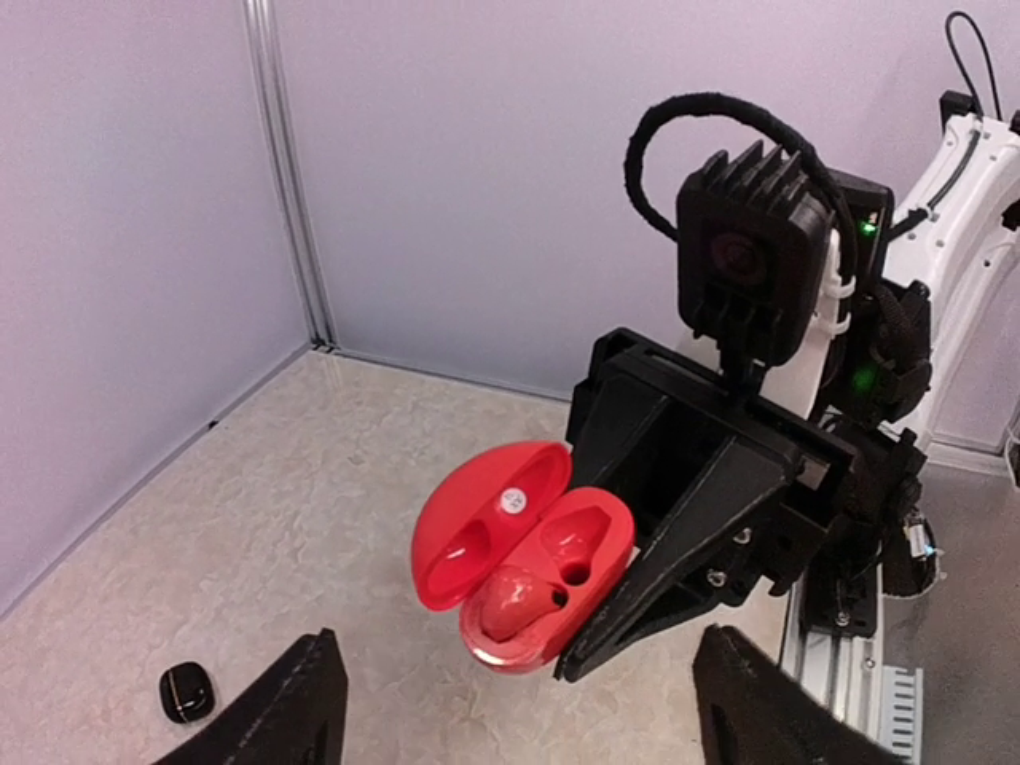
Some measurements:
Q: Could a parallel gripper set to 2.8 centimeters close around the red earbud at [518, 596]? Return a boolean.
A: true
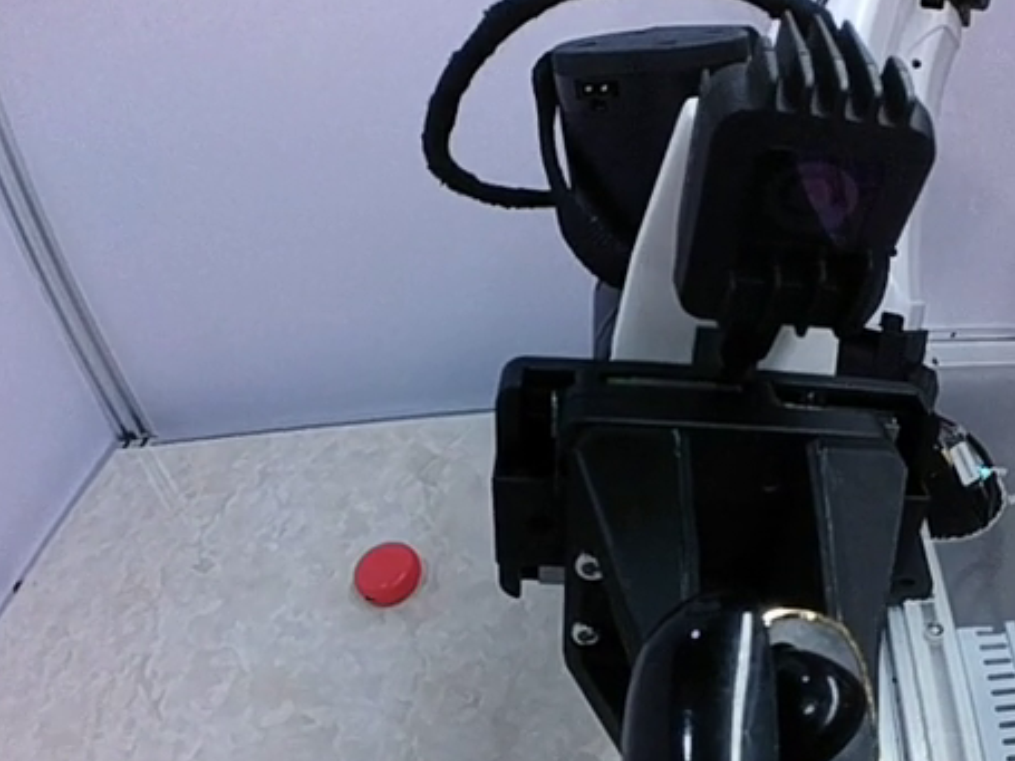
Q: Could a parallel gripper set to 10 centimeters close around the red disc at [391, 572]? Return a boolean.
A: true
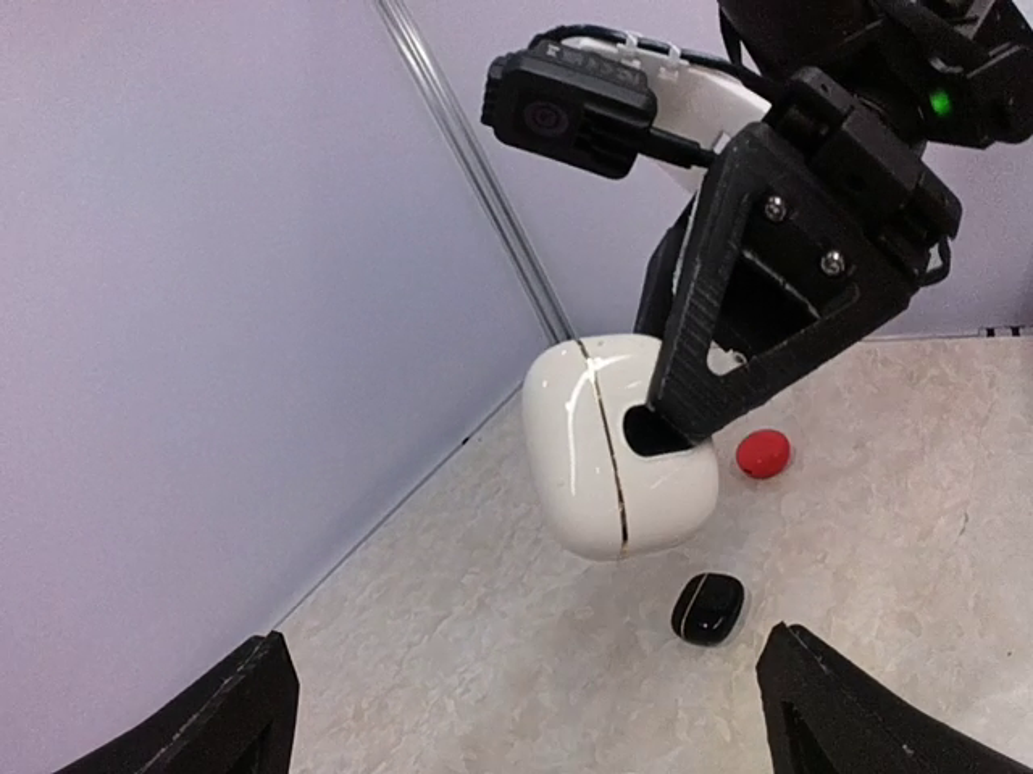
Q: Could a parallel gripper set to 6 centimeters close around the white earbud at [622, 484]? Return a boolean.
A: true
